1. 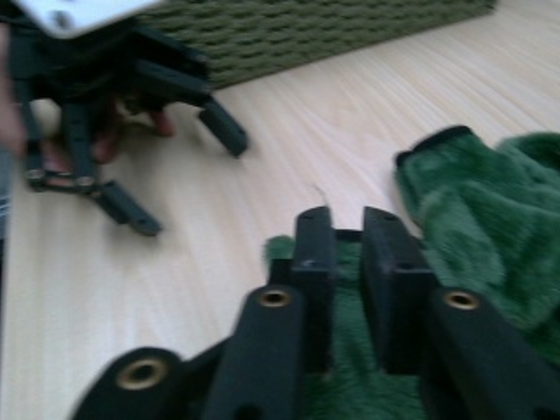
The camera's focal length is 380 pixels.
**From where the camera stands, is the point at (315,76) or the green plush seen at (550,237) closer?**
The green plush seen at (550,237) is in front.

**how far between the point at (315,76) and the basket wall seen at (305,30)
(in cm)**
About 3.9 centimeters apart.

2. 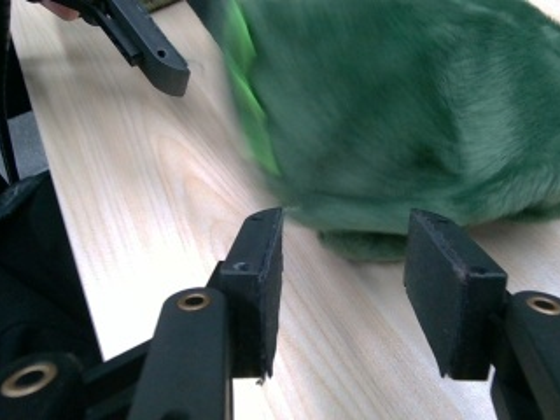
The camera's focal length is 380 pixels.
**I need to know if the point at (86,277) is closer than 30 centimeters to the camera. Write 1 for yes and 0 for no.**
1

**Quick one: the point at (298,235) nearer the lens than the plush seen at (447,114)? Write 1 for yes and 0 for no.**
0

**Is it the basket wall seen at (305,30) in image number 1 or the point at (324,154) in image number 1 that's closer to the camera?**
The point at (324,154) in image number 1, I think.

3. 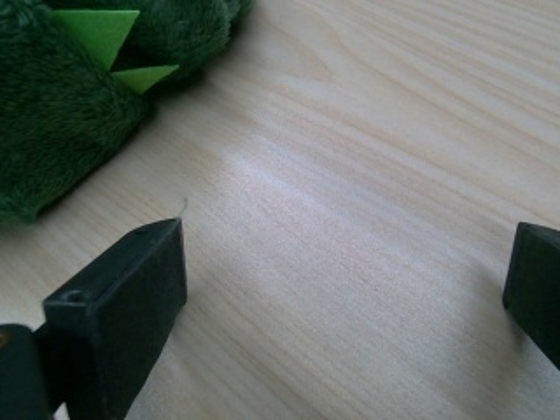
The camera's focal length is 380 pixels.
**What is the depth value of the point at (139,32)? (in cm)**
11.2 centimeters from the camera.

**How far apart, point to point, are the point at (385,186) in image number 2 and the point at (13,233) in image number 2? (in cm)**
Around 31.0 centimeters.

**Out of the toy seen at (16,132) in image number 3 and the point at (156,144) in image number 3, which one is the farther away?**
The point at (156,144) in image number 3, by depth.

